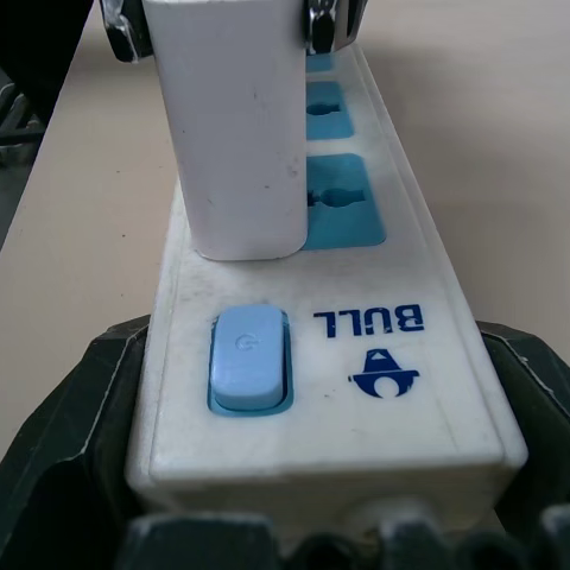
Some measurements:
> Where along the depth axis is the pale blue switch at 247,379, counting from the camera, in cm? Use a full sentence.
The z-distance from the camera to the pale blue switch at 247,379 is 6.7 cm.
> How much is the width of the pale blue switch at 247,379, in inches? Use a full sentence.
Width-wise, the pale blue switch at 247,379 comes in at 0.4 in.
